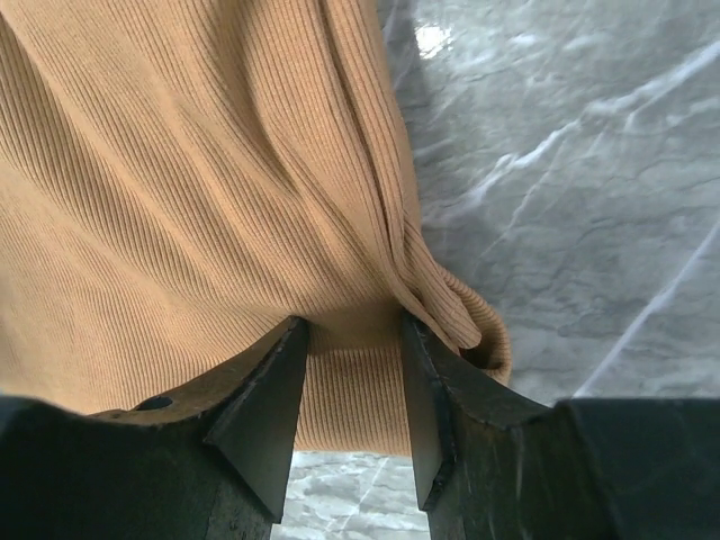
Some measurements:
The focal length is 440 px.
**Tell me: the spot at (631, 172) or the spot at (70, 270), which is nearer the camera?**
Pretty sure it's the spot at (631, 172).

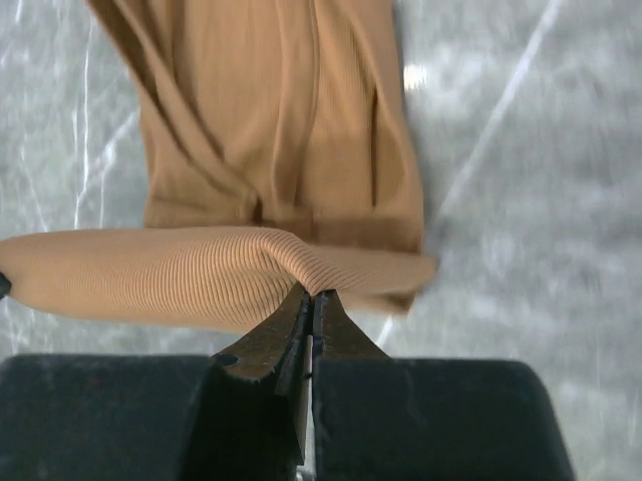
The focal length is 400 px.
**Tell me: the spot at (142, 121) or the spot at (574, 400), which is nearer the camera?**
Pretty sure it's the spot at (574, 400).

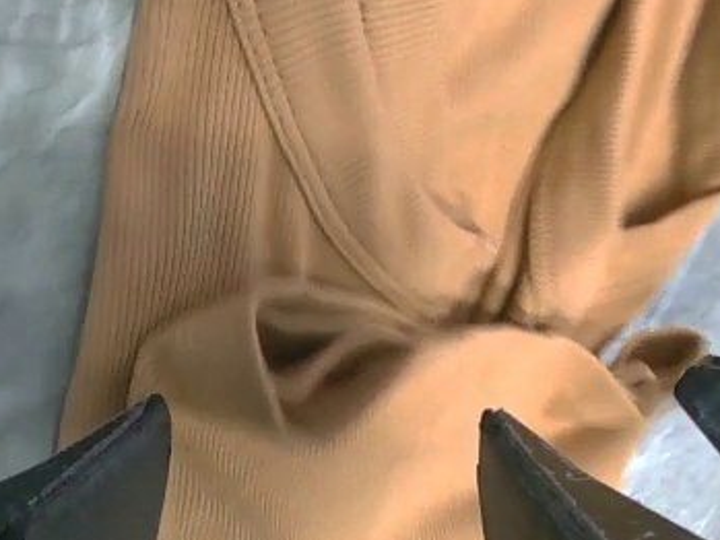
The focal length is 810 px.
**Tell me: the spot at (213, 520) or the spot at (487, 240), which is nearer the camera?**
Pretty sure it's the spot at (213, 520).

